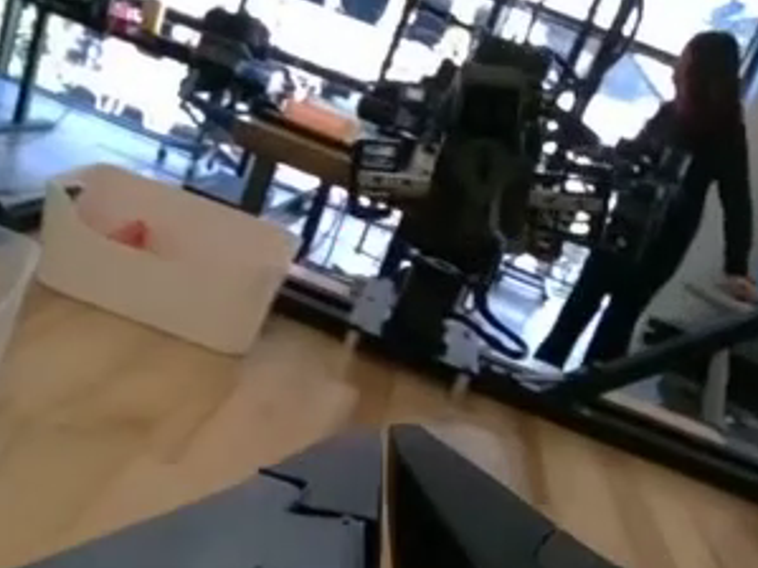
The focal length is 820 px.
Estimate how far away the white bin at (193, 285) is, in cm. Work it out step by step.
True span ≈ 18.1 cm
Edges: (47, 213), (273, 297)
Span in pixels = sqrt((273 - 47)^2 + (297 - 213)^2) = 241 px
Depth = focal length * true span / span in pixels = 820 * 18.1 / 241 = 61.6 cm
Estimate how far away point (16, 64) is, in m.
4.279
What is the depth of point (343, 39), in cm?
409.7
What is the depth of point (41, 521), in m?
0.382
